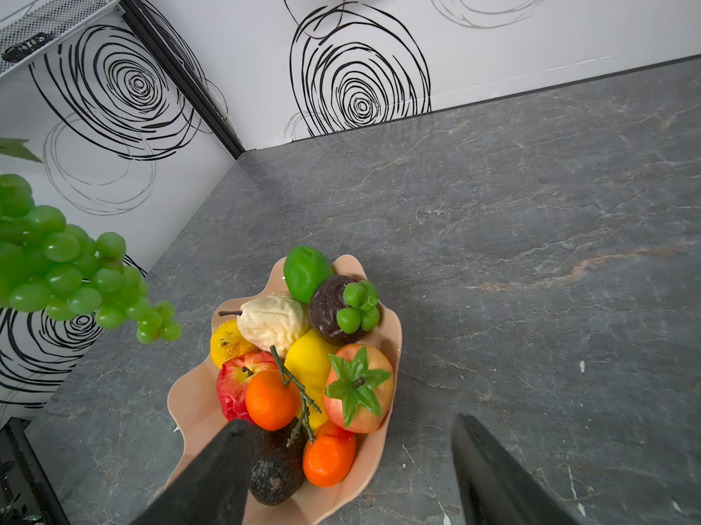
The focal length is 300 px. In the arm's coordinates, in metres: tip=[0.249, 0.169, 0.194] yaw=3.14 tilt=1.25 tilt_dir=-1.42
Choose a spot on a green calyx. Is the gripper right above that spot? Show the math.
Green calyx: pixel (358, 388)
Spot straight below the gripper: (454, 498)
Gap right in the picture ≈ -0.034 m
Gap up in the picture ≈ 0.050 m
Picture right, in the arm's axes = (cos(yaw), sin(yaw)) = (cos(3.14), sin(3.14)) = (-1.000, 0.002)
Picture up, in the arm's axes = (-sin(yaw), cos(yaw)) = (-0.002, -1.000)
Move = gap right · picture right + gap up · picture up = -0.034 · (-1.000, 0.002) + 0.050 · (-0.002, -1.000) = (0.034, -0.050) m
Goal = tip + move = (0.249, 0.169) + (0.034, -0.050) = (0.283, 0.119) m
Distance to move = √(0.034² + (-0.050)²) = 0.060 m
Lined up (within 0.02 m)? 0.060 ≥ 0.02, so no
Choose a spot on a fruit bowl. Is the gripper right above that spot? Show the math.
Fruit bowl: pixel (193, 402)
Spot straight below the gripper: (454, 498)
Gap right in the picture ≈ -0.239 m
Gap up in the picture ≈ 0.085 m
Picture right, in the arm's axes = (cos(yaw), sin(yaw)) = (cos(3.14), sin(3.14)) = (-1.000, 0.002)
Picture up, in the arm's axes = (-sin(yaw), cos(yaw)) = (-0.002, -1.000)
Move = gap right · picture right + gap up · picture up = -0.239 · (-1.000, 0.002) + 0.085 · (-0.002, -1.000) = (0.239, -0.085) m
Goal = tip + move = (0.249, 0.169) + (0.239, -0.085) = (0.488, 0.084) m
Distance to move = √(0.239² + (-0.085)²) = 0.254 m
Lined up (within 0.02 m)? 0.254 ≥ 0.02, so no
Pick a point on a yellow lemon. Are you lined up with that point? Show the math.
Yellow lemon: pixel (309, 361)
Spot straight below the gripper: (454, 498)
Gap right in the picture ≈ -0.091 m
Gap up in the picture ≈ 0.091 m
Picture right, in the arm's axes = (cos(yaw), sin(yaw)) = (cos(3.14), sin(3.14)) = (-1.000, 0.002)
Picture up, in the arm's axes = (-sin(yaw), cos(yaw)) = (-0.002, -1.000)
Move = gap right · picture right + gap up · picture up = -0.091 · (-1.000, 0.002) + 0.091 · (-0.002, -1.000) = (0.091, -0.091) m
Goal = tip + move = (0.249, 0.169) + (0.091, -0.091) = (0.340, 0.078) m
Distance to move = √(0.091² + (-0.091)²) = 0.129 m
Lined up (within 0.02 m)? 0.129 ≥ 0.02, so no
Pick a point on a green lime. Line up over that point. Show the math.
Green lime: pixel (305, 272)
Spot straight below the gripper: (454, 498)
Gap right in the picture ≈ -0.089 m
Gap up in the picture ≈ 0.169 m
Picture right, in the arm's axes = (cos(yaw), sin(yaw)) = (cos(3.14), sin(3.14)) = (-1.000, 0.002)
Picture up, in the arm's axes = (-sin(yaw), cos(yaw)) = (-0.002, -1.000)
Move = gap right · picture right + gap up · picture up = -0.089 · (-1.000, 0.002) + 0.169 · (-0.002, -1.000) = (0.089, -0.169) m
Goal = tip + move = (0.249, 0.169) + (0.089, -0.169) = (0.338, 0.000) m
Distance to move = √(0.089² + (-0.169)²) = 0.191 m
Lined up already (within 0.02 m)? 0.191 ≥ 0.02, so no
